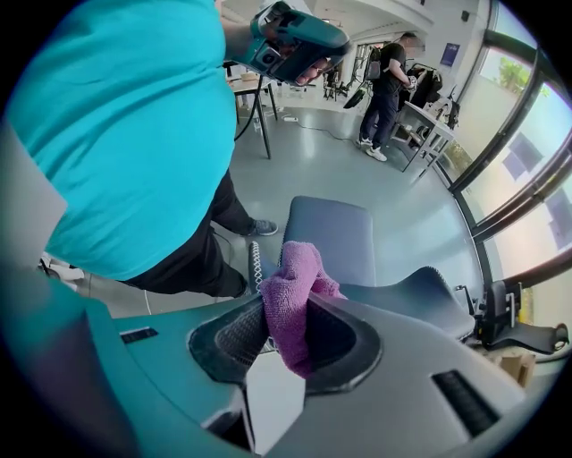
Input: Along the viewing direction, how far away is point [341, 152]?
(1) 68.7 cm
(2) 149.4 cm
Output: 2
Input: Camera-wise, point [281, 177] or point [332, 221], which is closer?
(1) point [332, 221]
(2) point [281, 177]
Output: 1
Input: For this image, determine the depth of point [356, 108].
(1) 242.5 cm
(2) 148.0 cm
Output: 1
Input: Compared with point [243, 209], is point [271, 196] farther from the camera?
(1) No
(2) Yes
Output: 2
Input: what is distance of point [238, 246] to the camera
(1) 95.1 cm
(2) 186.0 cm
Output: 1
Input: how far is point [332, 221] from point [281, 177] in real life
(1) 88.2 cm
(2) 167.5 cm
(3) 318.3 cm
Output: 1
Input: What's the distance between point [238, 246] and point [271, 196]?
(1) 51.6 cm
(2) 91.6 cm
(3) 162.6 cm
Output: 1
